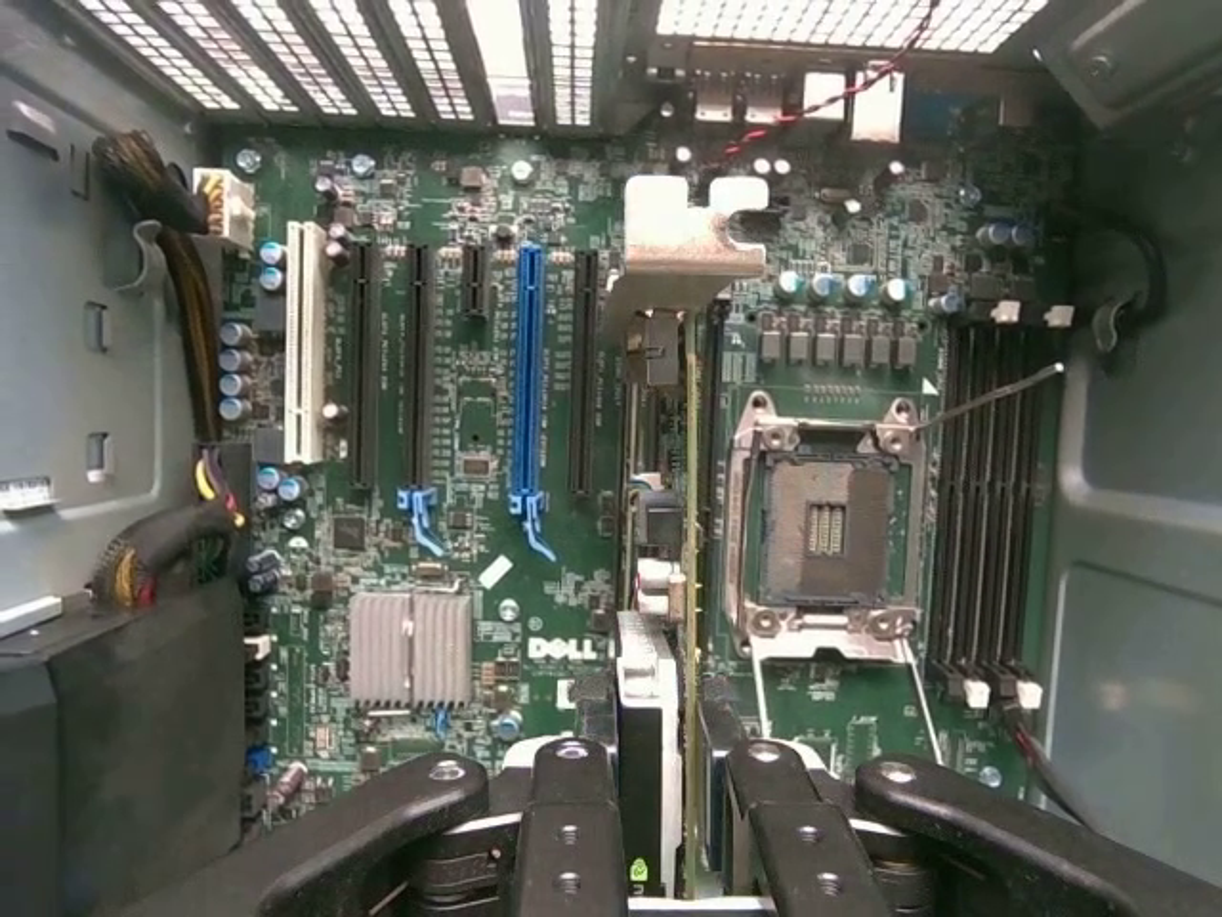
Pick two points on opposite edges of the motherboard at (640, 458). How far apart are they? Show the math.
Physical size ≈ 30.5 cm
Endpoints: (256, 472), (1052, 445)
Size in pixels = √((1052 − 256)² + (472 − 445)²) = 796 px
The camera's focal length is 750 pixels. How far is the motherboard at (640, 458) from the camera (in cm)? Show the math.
Distance = focal length × physical size / size in pixels = 750 × 30.5 / 796 = 28.7 cm
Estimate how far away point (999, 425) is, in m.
0.29
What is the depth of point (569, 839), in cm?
8.4
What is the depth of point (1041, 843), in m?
0.09
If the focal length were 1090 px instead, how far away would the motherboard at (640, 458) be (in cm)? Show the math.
Distance = focal length × physical size / size in pixels = 1090 × 30.5 / 796 = 41.8 cm
